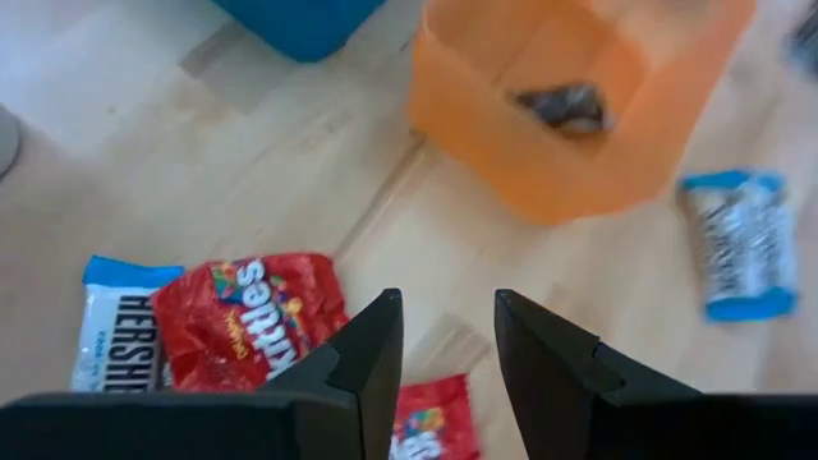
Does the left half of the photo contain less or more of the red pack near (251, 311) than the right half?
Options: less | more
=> more
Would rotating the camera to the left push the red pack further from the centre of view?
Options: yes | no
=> no
